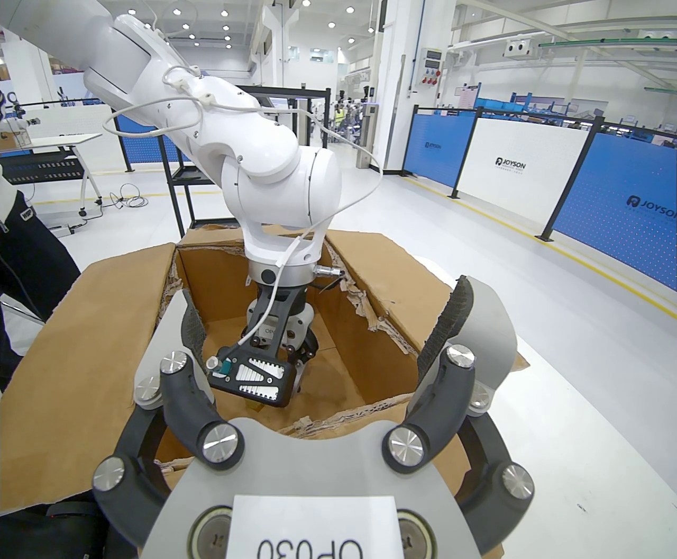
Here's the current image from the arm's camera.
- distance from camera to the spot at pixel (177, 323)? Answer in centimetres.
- 9.5 centimetres or so.
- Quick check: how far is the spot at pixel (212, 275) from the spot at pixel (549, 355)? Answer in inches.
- They're about 64.6 inches apart.
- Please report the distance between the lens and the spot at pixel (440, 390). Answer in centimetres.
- It's about 7.0 centimetres away.
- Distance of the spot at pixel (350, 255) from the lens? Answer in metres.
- Its depth is about 0.366 metres.
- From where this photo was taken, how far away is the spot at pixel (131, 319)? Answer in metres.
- The camera is 0.245 metres from the spot at pixel (131, 319).
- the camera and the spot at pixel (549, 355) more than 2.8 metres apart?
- no
